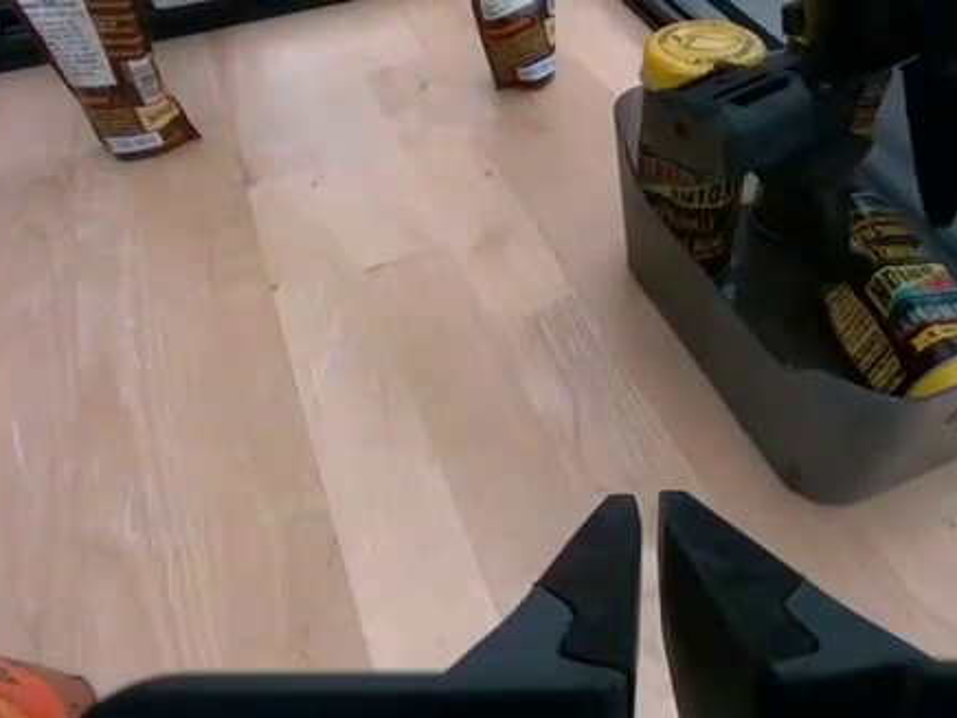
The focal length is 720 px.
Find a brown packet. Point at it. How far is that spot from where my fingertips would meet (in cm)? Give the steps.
Where the fingertips would meet: at (646, 519), depth ≈ 10.9 cm
Brown packet: at (93, 34), depth ≈ 38.2 cm
Ahead = object depth - fingertip depth = 38.2 - 10.9 = 27.3 cm
Right of the fingertips ≈ -27.3 cm
Down from the fingertips ≈ -21.6 cm
Straight-line distance = √(ahead² + right² + down²) = √(27.3² + (-27.3)² + (-21.6)²) = 44.2 cm
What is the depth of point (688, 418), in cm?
31.0
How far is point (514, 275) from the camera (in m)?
0.366
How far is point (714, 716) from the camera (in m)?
0.074
